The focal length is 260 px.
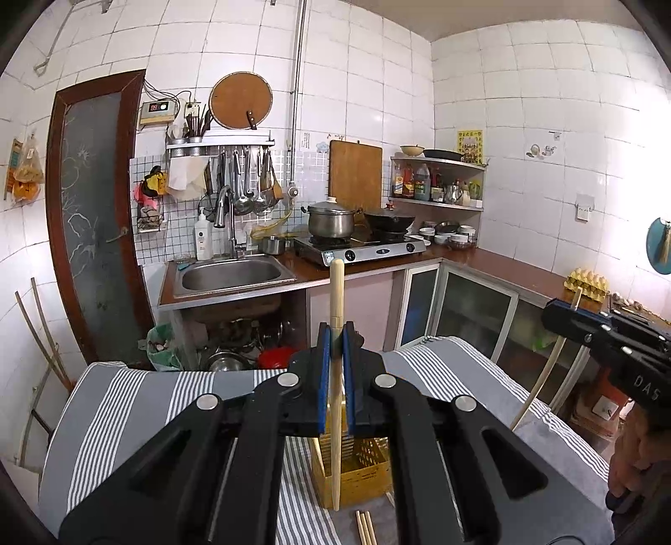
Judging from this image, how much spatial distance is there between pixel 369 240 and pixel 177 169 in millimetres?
1065

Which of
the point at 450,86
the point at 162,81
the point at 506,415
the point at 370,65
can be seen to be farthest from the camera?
the point at 450,86

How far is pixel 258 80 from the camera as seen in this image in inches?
44.85

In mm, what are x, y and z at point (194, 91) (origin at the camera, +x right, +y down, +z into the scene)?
(-751, -945, 999)

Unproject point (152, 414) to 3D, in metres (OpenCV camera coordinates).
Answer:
(-0.342, 0.277, 0.336)

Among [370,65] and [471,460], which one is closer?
[471,460]

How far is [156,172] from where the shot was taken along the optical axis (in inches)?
37.39

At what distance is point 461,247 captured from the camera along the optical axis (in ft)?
5.34

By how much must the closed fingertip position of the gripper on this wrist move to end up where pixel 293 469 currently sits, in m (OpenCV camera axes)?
(-0.063, 0.274, 0.171)

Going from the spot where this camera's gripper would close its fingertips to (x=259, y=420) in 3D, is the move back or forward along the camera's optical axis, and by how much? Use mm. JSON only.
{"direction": "back", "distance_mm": 68}

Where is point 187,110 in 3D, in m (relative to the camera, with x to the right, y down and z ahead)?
(-0.766, -0.812, 1.003)

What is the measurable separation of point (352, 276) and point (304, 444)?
84.0 centimetres

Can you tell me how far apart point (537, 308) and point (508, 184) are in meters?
0.95

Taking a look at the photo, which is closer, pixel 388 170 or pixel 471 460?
pixel 471 460

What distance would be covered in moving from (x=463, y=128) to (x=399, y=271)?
4.496 ft

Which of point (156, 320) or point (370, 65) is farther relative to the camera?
point (370, 65)

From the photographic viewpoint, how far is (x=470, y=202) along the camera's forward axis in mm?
1656

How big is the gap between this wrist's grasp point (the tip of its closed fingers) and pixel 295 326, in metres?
1.14

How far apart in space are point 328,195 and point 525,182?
1.38 meters

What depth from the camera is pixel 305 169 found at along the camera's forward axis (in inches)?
58.35

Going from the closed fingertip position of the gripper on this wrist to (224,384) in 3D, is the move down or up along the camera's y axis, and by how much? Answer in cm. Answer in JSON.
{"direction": "down", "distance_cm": 20.7}

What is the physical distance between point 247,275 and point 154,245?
0.61m

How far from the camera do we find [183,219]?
1.21 meters

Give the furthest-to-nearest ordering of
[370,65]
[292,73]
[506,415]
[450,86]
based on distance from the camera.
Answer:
[450,86], [370,65], [292,73], [506,415]

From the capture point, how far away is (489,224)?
165.8cm

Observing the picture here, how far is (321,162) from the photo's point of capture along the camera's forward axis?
151.9 cm

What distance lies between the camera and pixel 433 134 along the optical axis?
193.8 centimetres
